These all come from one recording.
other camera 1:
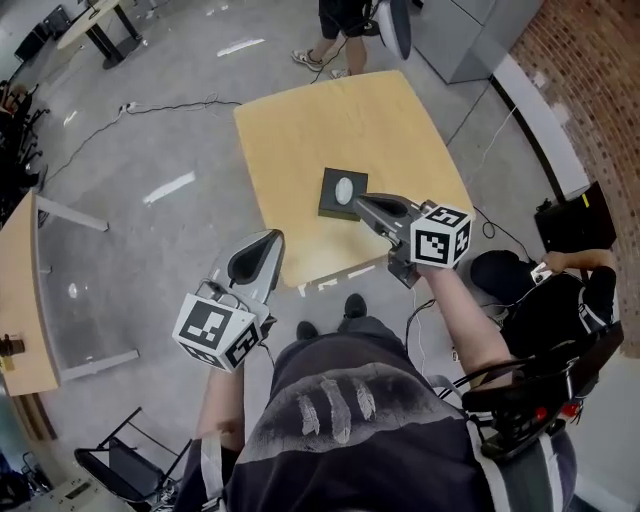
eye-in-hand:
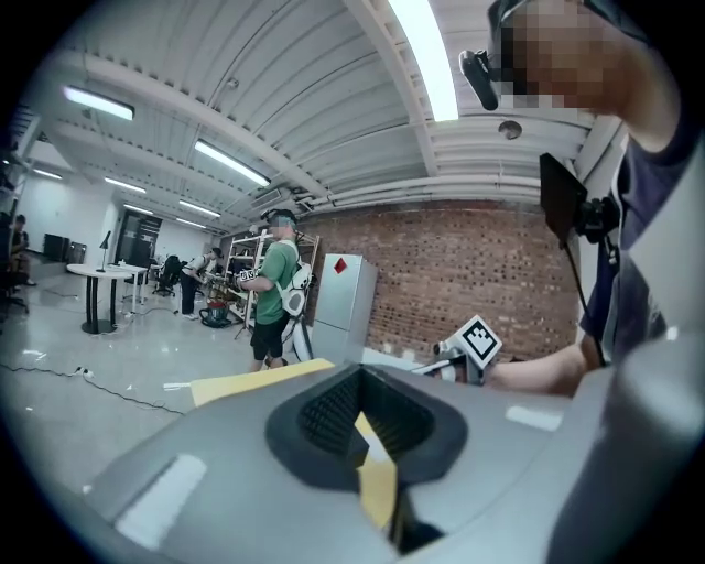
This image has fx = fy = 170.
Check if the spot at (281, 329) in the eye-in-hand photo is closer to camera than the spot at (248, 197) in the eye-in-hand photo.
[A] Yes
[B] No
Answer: [A]
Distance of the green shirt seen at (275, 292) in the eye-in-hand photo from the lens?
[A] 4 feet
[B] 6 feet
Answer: [A]
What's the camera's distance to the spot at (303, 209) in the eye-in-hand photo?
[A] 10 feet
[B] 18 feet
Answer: [A]
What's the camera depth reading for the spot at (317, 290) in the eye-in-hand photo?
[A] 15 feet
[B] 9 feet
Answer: [B]
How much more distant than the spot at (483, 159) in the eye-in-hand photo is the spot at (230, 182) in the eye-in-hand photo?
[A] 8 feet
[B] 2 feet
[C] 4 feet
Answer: [C]
